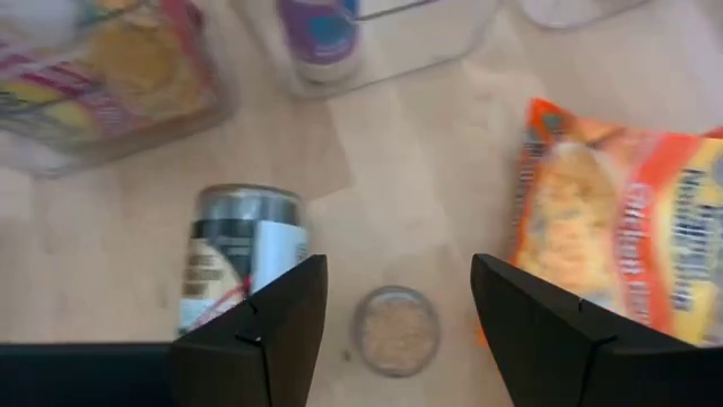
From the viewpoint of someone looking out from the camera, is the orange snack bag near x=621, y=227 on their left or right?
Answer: Right
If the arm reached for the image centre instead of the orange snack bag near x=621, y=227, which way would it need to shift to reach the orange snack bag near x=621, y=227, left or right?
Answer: Right
